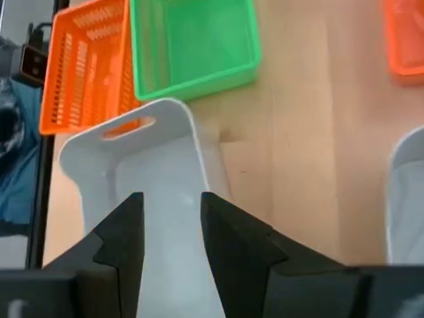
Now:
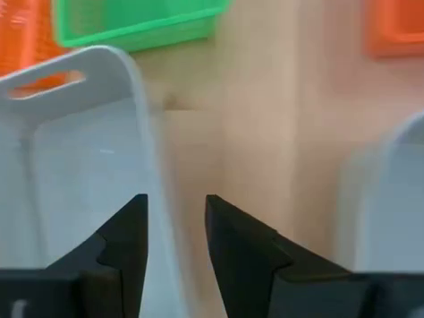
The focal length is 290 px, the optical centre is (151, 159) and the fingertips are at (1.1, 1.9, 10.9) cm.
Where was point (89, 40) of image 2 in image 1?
[158, 94]
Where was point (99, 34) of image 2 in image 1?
[165, 89]
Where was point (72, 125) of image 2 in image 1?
[145, 159]
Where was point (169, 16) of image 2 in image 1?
[216, 72]
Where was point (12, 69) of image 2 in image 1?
[102, 119]
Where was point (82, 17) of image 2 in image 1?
[152, 77]
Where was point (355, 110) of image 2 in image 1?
[388, 133]
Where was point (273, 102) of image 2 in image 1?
[311, 130]
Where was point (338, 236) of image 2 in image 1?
[382, 244]
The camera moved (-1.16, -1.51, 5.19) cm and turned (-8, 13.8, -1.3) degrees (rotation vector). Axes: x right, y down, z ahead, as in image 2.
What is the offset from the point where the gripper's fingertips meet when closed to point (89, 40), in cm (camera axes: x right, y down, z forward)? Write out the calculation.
Same point in image 1: (158, 94)
Lens distortion: small
Corrected for the turn = (158, 94) rotated by (8, -13.8, 1.3) degrees = (88, 47)
Shift in y = 47 - 40 = 7 px, too small to triangulate
Estimated depth ≈ 18.2 cm
Right of the camera = (x - centre x) * depth / focal length = (89 - 151) * 18.2 / 290 = -3.9 cm
Down from the camera = (y - centre y) * depth / focal length = (40 - 159) * 18.2 / 290 = -7.5 cm
Offset = (right, down, depth) - fingertips = (-3.9, -7.5, 18.2) - (1.1, 1.9, 10.9) = (-5.0, -9.4, 7.3) cm
If I closed now, would that point be between the fingertips? no
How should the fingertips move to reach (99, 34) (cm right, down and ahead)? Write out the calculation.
Same point in image 1: (165, 89)
Lens distortion: small
Corrected for the turn = (165, 89) rotated by (8, -13.8, 1.3) degrees = (96, 42)
Shift in y = 42 - 34 = 8 px, too small to triangulate
Estimated depth ≈ 18.0 cm
Right of the camera = (x - centre x) * depth / focal length = (99 - 151) * 18.0 / 290 = -3.2 cm
Down from the camera = (y - centre y) * depth / focal length = (34 - 159) * 18.0 / 290 = -7.8 cm
Offset = (right, down, depth) - fingertips = (-3.2, -7.8, 18.0) - (1.1, 1.9, 10.9) = (-4.3, -9.7, 7.1) cm
If I closed now, would that point be between the fingertips? no
